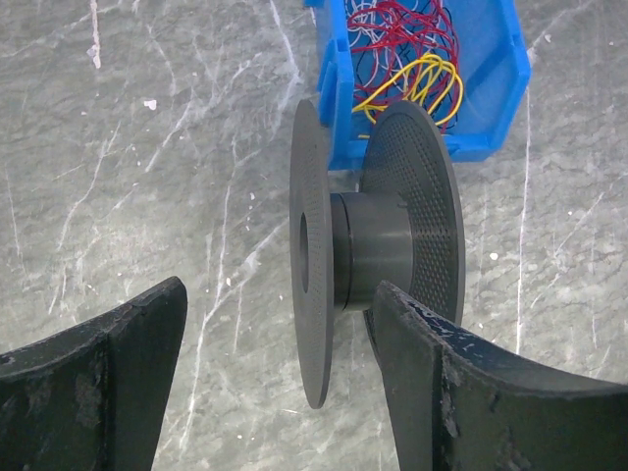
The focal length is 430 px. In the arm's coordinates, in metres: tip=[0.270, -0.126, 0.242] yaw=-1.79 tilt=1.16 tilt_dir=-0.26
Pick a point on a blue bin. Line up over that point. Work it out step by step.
Blue bin: pixel (495, 66)
Spot straight below the gripper: (261, 327)
Offset right in the image ≈ 0.185 m
Offset up in the image ≈ 0.212 m
Image right, in the arm's axes = (cos(yaw), sin(yaw)) = (cos(-1.79), sin(-1.79)) = (-0.217, -0.976)
Image up, in the arm's axes = (-sin(yaw), cos(yaw)) = (0.976, -0.217)
Move = offset right × image right + offset up × image up = 0.185 × (-0.217, -0.976) + 0.212 × (0.976, -0.217) = (0.167, -0.227) m
Goal = tip + move = (0.270, -0.126) + (0.167, -0.227) = (0.437, -0.353) m
Distance to move = √(0.167² + (-0.227)²) = 0.282 m
Lined up to begin with (within 0.02 m)? 0.282 ≥ 0.02, so no
